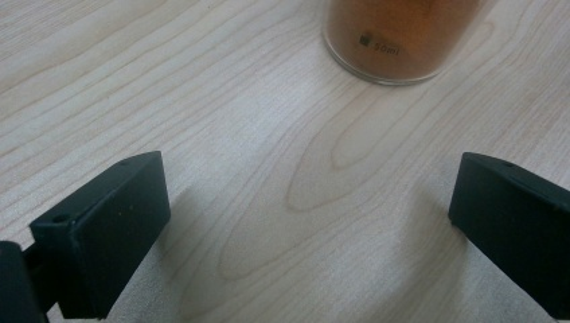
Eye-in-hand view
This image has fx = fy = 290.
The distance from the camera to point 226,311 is 121 mm.
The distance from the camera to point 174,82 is 159 mm.
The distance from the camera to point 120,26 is 172 mm.
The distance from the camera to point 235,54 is 168 mm.
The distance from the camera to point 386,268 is 129 mm.
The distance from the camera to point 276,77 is 164 mm.
